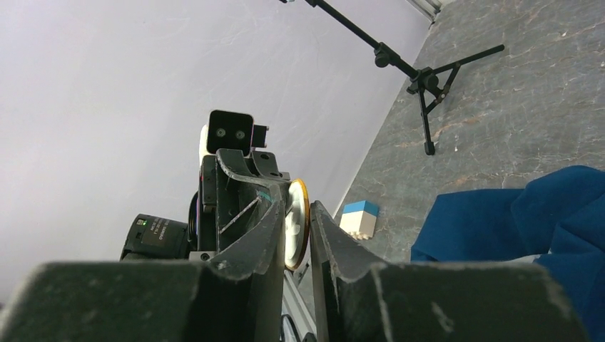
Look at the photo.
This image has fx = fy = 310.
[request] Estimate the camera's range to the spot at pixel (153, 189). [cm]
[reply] 63.2
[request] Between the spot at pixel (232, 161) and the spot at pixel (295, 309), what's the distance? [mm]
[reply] 504
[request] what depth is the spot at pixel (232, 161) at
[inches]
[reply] 9.7
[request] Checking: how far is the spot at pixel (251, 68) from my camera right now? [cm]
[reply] 64.6
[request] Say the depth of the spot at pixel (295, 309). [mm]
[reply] 650
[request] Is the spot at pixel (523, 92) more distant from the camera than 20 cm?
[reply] Yep
